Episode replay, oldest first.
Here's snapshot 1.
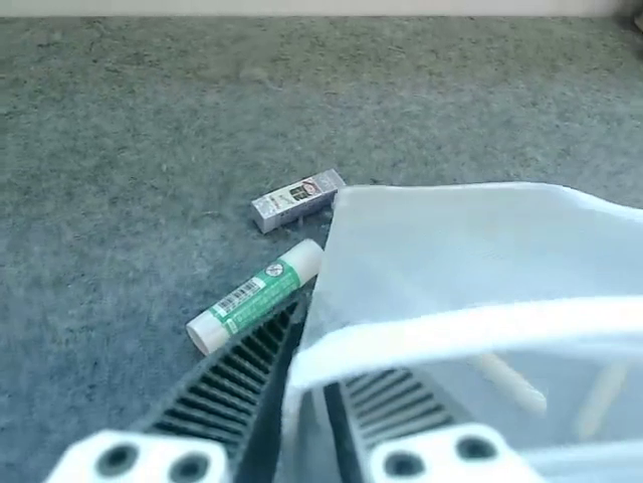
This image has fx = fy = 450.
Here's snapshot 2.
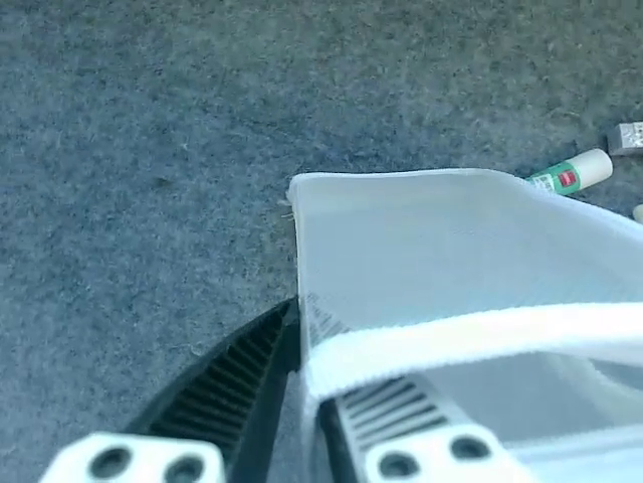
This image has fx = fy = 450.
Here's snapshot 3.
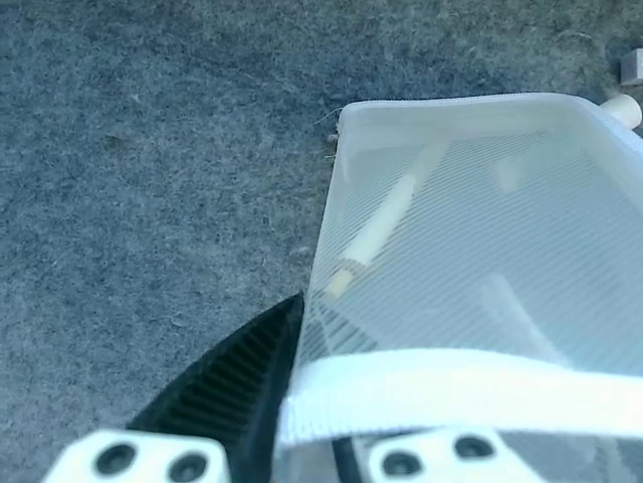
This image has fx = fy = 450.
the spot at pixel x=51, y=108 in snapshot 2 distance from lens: 0.31 m
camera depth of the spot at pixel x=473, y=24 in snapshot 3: 0.25 m
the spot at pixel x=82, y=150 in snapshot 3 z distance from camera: 0.27 m
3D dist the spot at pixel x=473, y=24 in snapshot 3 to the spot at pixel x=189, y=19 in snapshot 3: 0.16 m
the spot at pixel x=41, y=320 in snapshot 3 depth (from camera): 0.28 m
